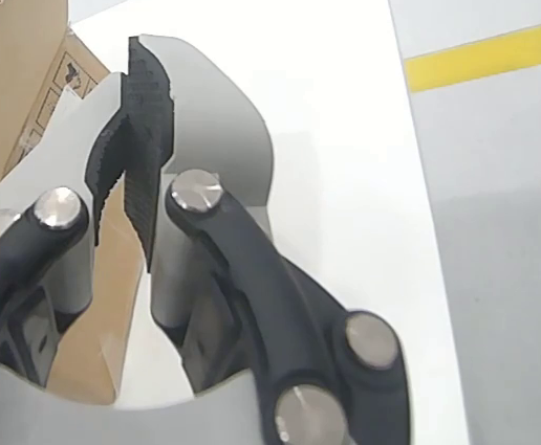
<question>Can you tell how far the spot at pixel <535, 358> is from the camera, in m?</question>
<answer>It's 0.899 m away.</answer>
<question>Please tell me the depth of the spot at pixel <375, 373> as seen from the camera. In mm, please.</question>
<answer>Looks like 77 mm.</answer>
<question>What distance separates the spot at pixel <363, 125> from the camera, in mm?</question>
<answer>Approximately 401 mm.</answer>
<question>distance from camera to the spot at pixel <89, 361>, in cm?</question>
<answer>Roughly 35.3 cm.</answer>
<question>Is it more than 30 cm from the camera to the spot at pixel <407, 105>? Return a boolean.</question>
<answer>true</answer>
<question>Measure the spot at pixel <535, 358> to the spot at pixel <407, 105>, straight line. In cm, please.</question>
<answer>I get 63.8 cm.</answer>
